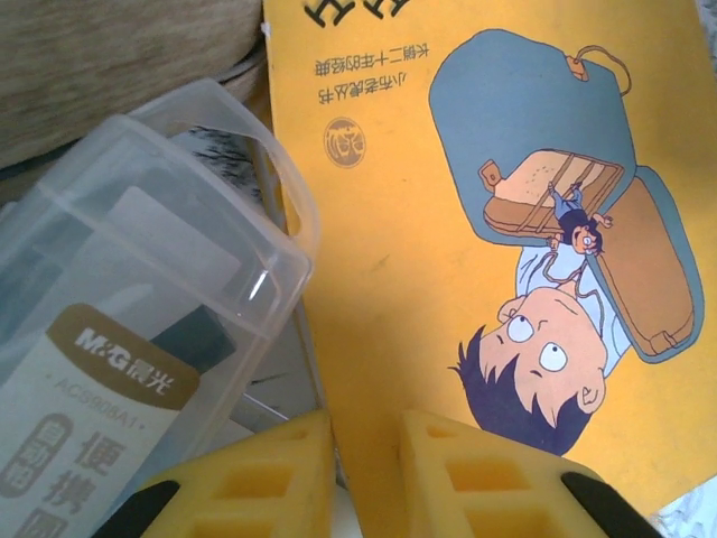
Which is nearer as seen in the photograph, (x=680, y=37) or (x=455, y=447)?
(x=455, y=447)

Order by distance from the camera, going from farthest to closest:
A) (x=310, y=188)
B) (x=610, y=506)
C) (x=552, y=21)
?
(x=552, y=21)
(x=310, y=188)
(x=610, y=506)

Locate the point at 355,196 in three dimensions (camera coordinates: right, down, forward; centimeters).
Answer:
(-0.1, -1.6, 9.3)

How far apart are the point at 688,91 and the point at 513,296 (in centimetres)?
8.5

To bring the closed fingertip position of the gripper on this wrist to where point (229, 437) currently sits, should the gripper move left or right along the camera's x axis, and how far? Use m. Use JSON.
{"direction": "left", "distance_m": 0.032}

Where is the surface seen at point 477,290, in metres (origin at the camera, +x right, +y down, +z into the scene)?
(0.026, 0.005, 0.100)

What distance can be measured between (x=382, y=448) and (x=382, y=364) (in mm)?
18

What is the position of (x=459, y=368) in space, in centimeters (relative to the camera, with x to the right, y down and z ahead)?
(2.2, 2.2, 9.8)

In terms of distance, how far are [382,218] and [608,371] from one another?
7.1cm

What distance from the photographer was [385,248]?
0.309 ft

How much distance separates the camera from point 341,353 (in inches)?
3.60

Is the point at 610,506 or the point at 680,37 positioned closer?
the point at 610,506

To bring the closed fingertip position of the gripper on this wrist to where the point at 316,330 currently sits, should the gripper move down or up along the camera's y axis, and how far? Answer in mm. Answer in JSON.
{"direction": "up", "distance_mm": 22}

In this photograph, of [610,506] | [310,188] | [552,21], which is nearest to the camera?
[610,506]

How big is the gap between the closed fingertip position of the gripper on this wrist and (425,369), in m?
0.017

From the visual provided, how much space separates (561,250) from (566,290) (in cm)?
1.0

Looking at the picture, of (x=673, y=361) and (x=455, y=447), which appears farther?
(x=673, y=361)

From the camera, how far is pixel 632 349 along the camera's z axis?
113mm

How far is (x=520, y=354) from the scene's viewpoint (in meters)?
0.102

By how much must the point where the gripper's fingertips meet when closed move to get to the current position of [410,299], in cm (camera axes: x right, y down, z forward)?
(0.9, -2.8, 0.1)

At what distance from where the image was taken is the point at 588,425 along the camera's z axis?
10.8cm

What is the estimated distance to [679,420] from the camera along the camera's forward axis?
119 millimetres

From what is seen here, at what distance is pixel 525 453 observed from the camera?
70 millimetres

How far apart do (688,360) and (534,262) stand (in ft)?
0.191

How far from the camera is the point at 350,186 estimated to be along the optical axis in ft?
0.306

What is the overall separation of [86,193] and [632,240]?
12.3cm

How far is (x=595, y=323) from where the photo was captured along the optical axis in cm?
11.0
